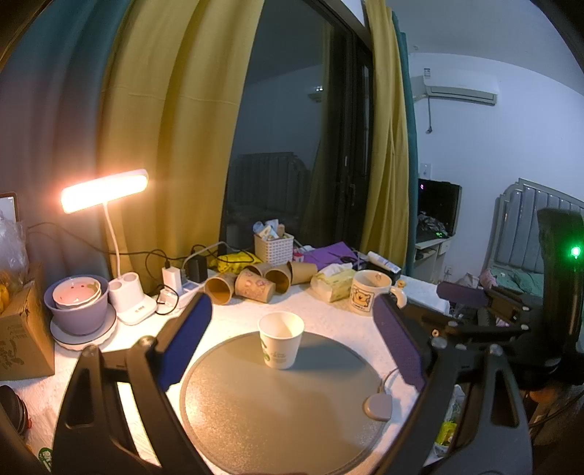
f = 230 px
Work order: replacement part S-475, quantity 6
What's the difference between how far pixel (369, 163) is and how far pixel (409, 285) is from the camera? 0.572 m behind.
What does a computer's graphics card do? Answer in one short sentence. It produces the images that are shown on the screen.
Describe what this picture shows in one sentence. A robot gripper reaches over a cluttered white table with cups, a lit lamp and a round grey mat, in a room with yellow and blue curtains by a dark window.
how far between pixel (442, 393) and the round grey mat seen at (277, 402) Close to 0.295 m.
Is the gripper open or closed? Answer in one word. Open
Which of the spot seen at (280, 340) and pixel (247, 64) is at the greater distance from the camera? Looks like pixel (247, 64).
From the camera, how far is the round grey mat seen at (277, 402)? The camera is 0.262 m from the round grey mat seen at (277, 402).
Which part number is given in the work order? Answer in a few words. S-475
